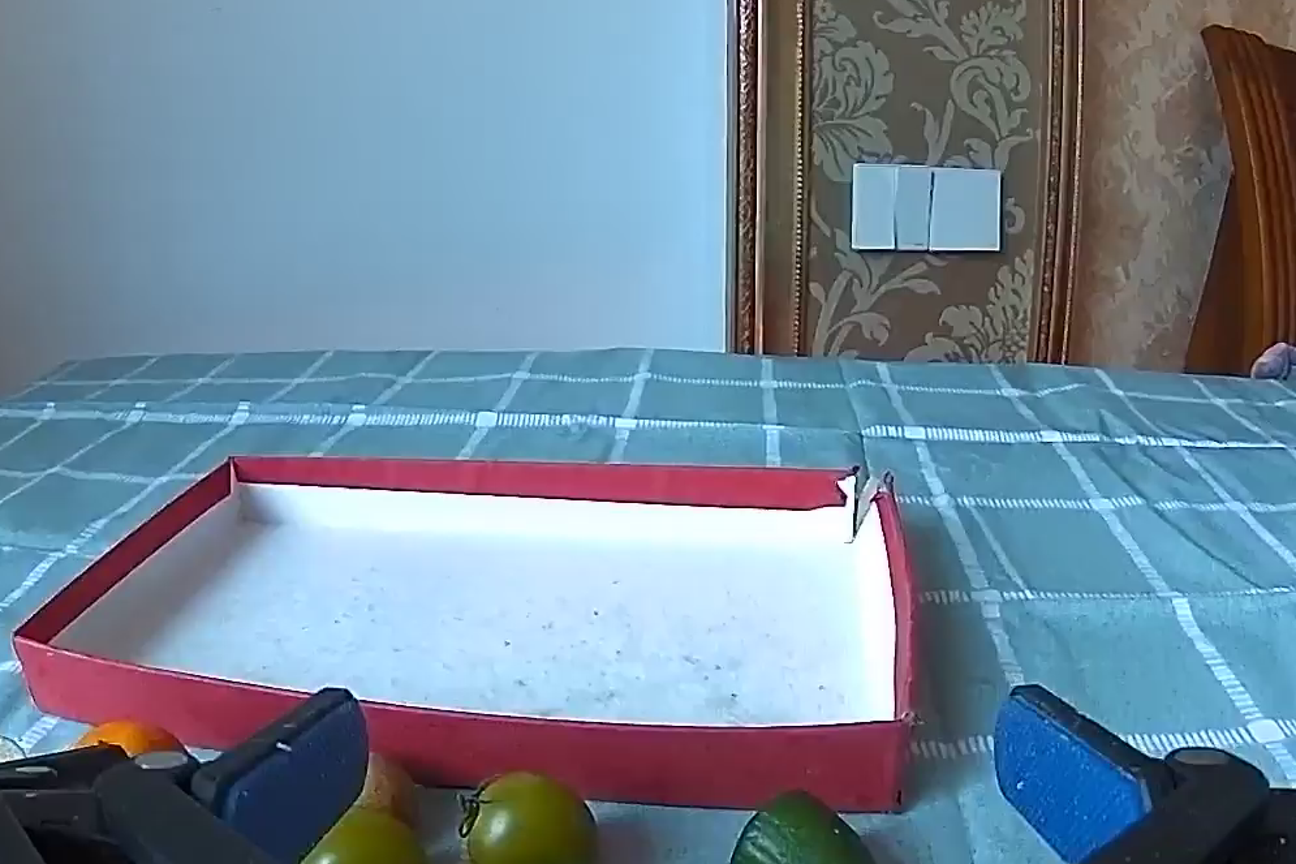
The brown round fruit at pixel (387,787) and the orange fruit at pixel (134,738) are 0.079 meters apart.
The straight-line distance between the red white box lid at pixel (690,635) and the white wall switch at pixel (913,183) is 0.730 meters.
